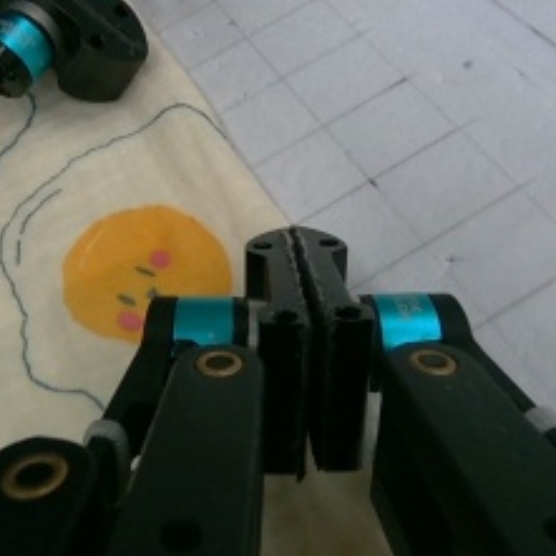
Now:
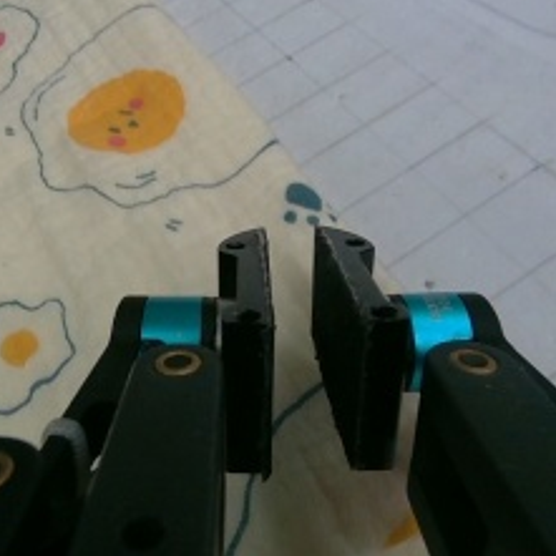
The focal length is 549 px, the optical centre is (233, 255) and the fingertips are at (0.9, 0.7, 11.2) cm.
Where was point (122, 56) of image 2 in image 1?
[143, 175]
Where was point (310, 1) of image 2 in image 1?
[400, 85]
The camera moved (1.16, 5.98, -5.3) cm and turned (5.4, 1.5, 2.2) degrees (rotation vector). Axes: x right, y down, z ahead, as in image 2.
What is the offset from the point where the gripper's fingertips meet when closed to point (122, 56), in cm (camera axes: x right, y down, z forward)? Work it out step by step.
In image 1: (143, 175)
Lens distortion: small
Without the rotation = (143, 175) rotated by (-5.4, -1.5, -2.2) degrees = (127, 231)
Shift in y = 231 − 56 = 175 px
Pixels from centre = 231 − 255 = -24 px
Depth = (focal length × move down − pixels from centre × move ahead) ÷ shift = (549 × 5.98 − (-24) × (-5.3)) ÷ 175 = (3283.02 − 127.2) ÷ 175 = 3155.82 ÷ 175 = 18.0 cm
Right of the camera = (x − centre x) × depth ÷ focal length = (122 − 233) × 18.0 ÷ 549 = -3.6 cm
Down from the camera = (y − centre y) × depth ÷ focal length = (56 − 255) × 18.0 ÷ 549 = -6.5 cm
From the fingertips = (right, down, depth) − fingertips = (-3.6, -6.5, 18.0) − (0.9, 0.7, 11.2) = (-4.5, -7.2, 6.8) cm
Between the fingers? no
